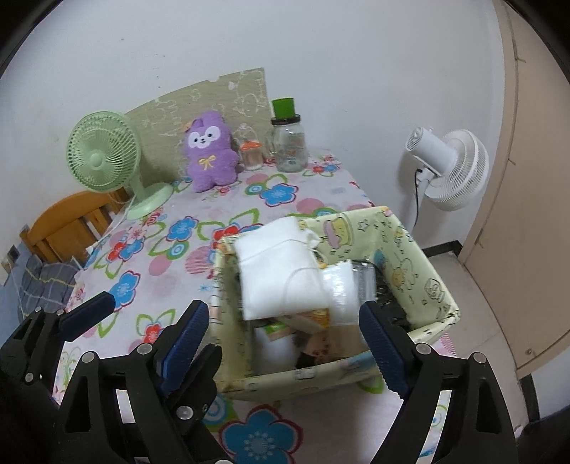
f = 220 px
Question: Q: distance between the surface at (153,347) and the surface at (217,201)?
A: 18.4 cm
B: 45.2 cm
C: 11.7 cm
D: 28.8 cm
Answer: B: 45.2 cm

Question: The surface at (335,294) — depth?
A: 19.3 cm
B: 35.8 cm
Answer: A: 19.3 cm

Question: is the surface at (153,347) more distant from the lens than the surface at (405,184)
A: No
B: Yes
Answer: A: No

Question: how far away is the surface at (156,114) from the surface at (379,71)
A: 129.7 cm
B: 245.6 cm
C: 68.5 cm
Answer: C: 68.5 cm

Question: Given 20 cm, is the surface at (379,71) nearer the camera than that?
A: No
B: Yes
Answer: A: No

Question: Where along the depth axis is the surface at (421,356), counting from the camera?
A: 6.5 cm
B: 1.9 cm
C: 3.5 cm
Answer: A: 6.5 cm

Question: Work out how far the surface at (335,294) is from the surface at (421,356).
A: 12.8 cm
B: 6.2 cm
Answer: A: 12.8 cm

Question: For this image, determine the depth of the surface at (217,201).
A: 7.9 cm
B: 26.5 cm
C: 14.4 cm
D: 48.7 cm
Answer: D: 48.7 cm

